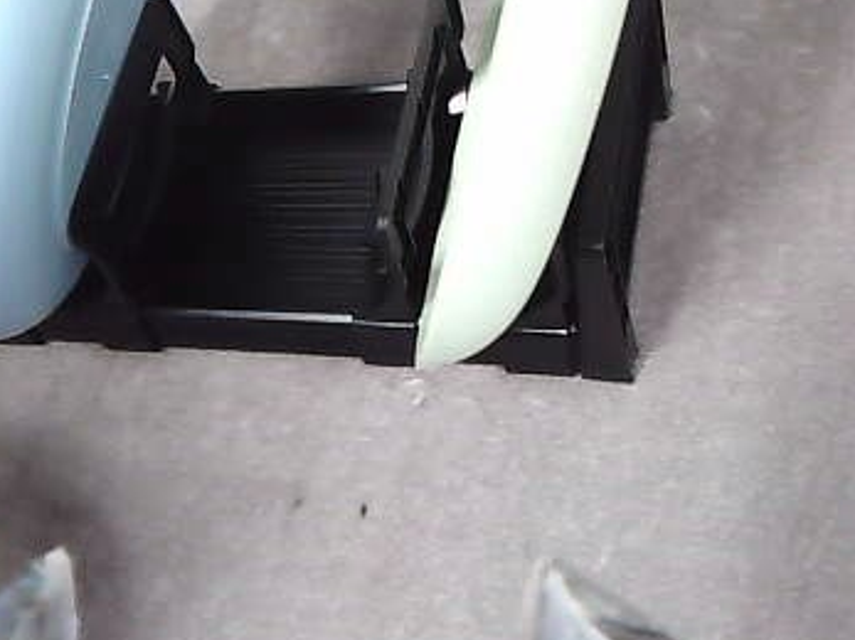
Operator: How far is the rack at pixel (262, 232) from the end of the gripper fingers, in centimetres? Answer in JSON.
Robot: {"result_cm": 31.0}
